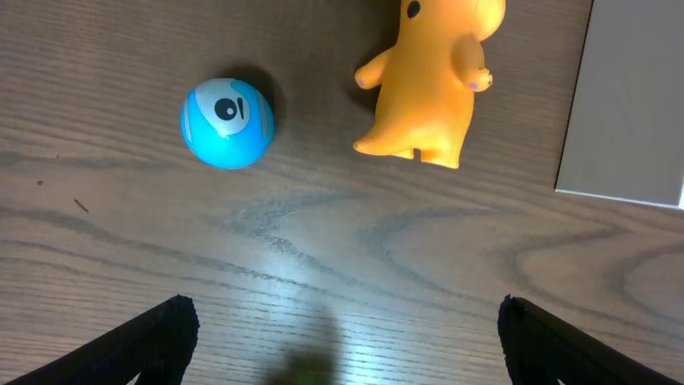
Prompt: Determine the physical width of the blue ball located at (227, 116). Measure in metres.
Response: 0.055

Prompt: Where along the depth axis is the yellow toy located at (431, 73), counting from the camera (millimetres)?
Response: 205

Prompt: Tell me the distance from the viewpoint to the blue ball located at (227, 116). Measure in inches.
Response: 8.0

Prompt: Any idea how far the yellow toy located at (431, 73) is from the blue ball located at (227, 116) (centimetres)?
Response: 12.3

